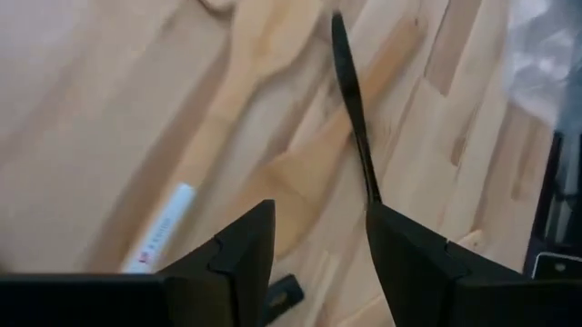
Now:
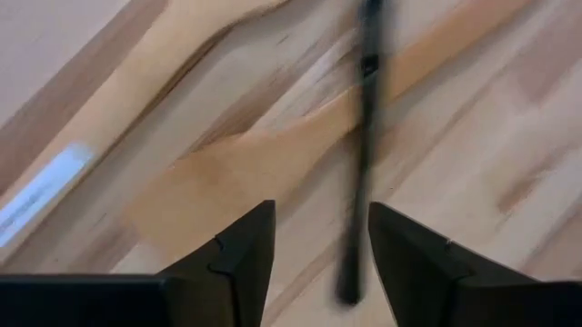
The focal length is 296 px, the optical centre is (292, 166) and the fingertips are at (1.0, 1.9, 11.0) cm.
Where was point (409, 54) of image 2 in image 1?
[365, 81]
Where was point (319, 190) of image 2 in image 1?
[343, 179]
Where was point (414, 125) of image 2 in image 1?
[383, 124]
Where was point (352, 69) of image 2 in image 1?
[337, 96]
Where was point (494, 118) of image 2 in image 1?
[426, 107]
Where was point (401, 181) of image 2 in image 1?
[388, 160]
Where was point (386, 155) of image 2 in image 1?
[374, 146]
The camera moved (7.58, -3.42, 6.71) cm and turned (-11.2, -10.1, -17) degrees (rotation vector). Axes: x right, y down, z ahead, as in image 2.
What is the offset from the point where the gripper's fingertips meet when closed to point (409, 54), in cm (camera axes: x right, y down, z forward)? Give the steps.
In image 1: (365, 81)
Lens distortion: small
Without the rotation = (365, 81) rotated by (11.2, 10.1, 17) degrees = (466, 44)
Disparity in x = 466 - 409 = 57 px
Pixels from centre = 466 - 292 = 174 px
Depth = (focal length × move right - pixels from centre × move ahead) / disparity = (296 × 7.58 - 174 × 6.71) / 57 = (2243.68 - 1167.54) / 57 = 1076.14 / 57 = 18.9 cm
Right of the camera = (x - centre x) × depth / focal length = (409 - 292) × 18.9 / 296 = 7.5 cm
Down from the camera = (y - centre y) × depth / focal length = (54 - 166) × 18.9 / 296 = -7.2 cm
Offset = (right, down, depth) - fingertips = (7.5, -7.2, 18.9) - (1.0, 1.9, 11.0) = (6.5, -9.1, 7.9) cm
Between the fingers? no
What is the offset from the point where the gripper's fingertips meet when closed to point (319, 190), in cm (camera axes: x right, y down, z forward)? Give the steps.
In image 1: (343, 179)
Lens distortion: small
Without the rotation = (343, 179) rotated by (11.2, 10.1, 17) degrees = (401, 144)
Disparity in x = 401 - 319 = 82 px
Pixels from centre = 401 - 292 = 109 px
Depth = (focal length × move right - pixels from centre × move ahead) / disparity = (296 × 7.58 - 109 × 6.71) / 82 = (2243.68 - 731.39) / 82 = 1512.29 / 82 = 18.4 cm
Right of the camera = (x - centre x) × depth / focal length = (319 - 292) × 18.4 / 296 = 1.7 cm
Down from the camera = (y - centre y) × depth / focal length = (190 - 166) × 18.4 / 296 = 1.5 cm
Offset = (right, down, depth) - fingertips = (1.7, 1.5, 18.4) - (1.0, 1.9, 11.0) = (0.7, -0.4, 7.4) cm
Between the fingers? no
